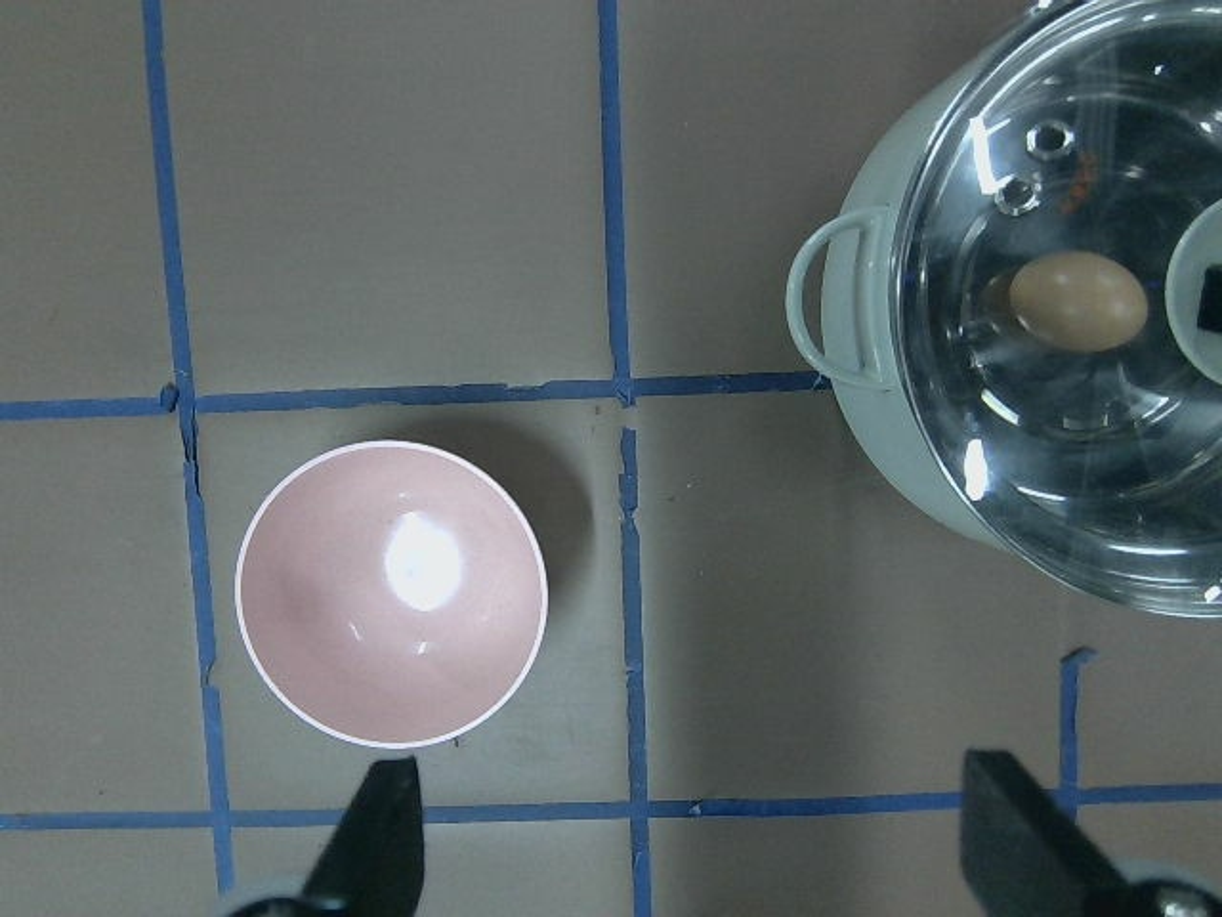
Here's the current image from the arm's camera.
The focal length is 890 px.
Which should you avoid if you want the smaller object, the pink bowl at (x=392, y=587) or the egg at (x=1075, y=300)?
Options: the pink bowl | the egg
the pink bowl

If the camera can't move and both are equally far away, which of the egg at (x=1075, y=300) or the pink bowl at (x=392, y=587) would need a more wide-angle setting to fill the picture?
Options: the pink bowl | the egg
the pink bowl

